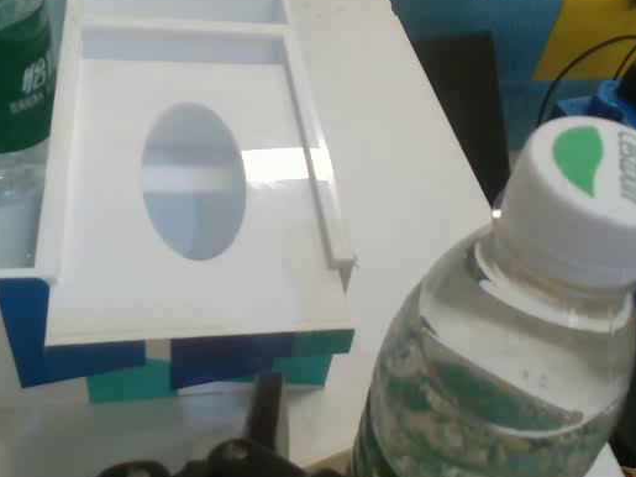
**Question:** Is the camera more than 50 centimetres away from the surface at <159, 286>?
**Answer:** no

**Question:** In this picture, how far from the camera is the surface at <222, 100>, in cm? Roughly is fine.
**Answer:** 33

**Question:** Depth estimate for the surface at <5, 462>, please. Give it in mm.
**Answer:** 276

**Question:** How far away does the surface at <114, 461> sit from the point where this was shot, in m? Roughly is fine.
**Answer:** 0.28

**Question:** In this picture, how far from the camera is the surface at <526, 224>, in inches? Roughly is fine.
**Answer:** 6

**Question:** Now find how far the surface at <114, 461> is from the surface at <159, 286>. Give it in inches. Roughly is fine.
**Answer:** 3

